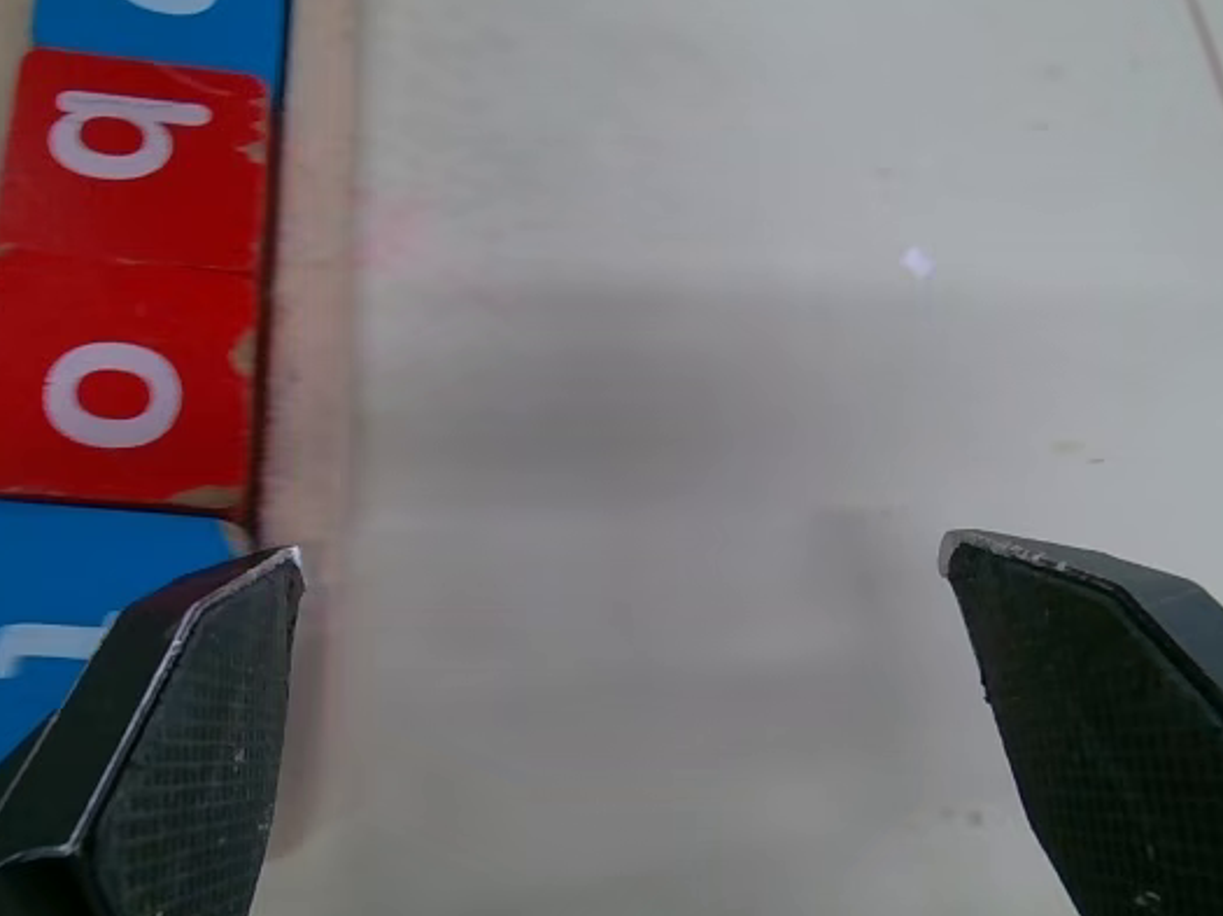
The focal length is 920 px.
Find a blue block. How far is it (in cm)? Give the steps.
Location: (229, 26)
Edges: (33, 24), (284, 40)
Size in pixels = √((284 - 33)² + (40 - 24)²) = 252 px
Real size ≈ 3.2 cm
Distance = focal length × real size / size in pixels = 920 × 3.2 / 252 = 11.7 cm
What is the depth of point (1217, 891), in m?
0.063
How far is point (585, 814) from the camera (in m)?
0.115
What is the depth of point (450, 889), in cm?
10.8
